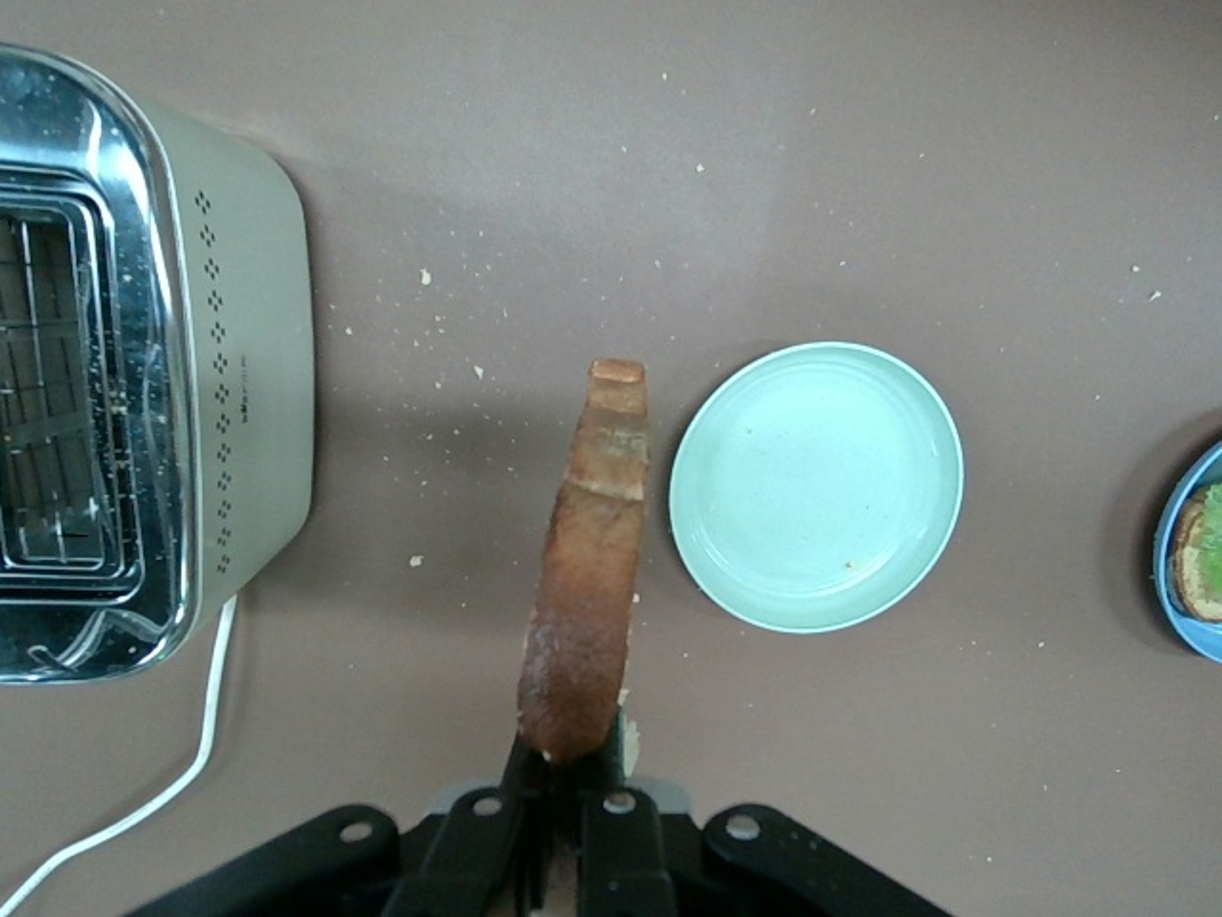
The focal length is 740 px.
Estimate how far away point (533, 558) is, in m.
0.504
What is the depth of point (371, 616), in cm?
50.3
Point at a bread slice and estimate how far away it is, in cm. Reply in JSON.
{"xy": [1186, 539], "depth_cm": 51.8}
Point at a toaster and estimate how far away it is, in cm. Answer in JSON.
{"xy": [159, 335], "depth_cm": 27.8}
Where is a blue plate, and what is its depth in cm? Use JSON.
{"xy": [816, 478], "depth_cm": 50.1}
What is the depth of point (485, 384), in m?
0.473
